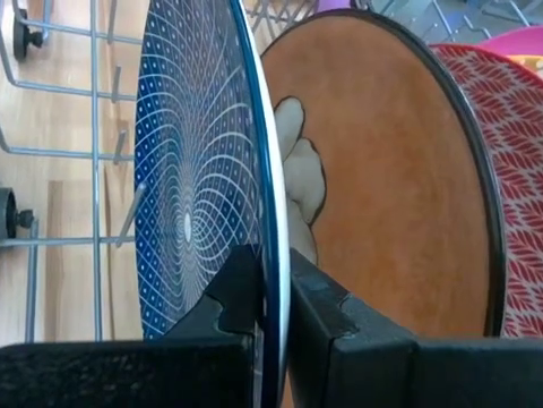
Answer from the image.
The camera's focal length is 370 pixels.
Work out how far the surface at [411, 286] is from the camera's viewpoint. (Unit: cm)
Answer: I'd estimate 13.6 cm.
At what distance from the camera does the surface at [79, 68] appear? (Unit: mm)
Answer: Around 343 mm.
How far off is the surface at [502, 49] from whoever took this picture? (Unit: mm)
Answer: I'd estimate 442 mm.
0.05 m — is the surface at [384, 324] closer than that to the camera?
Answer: no
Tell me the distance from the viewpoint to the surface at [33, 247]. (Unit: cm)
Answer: The camera is 26.1 cm from the surface at [33, 247].
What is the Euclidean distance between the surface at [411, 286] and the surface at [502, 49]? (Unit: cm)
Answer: They're about 42.9 cm apart.
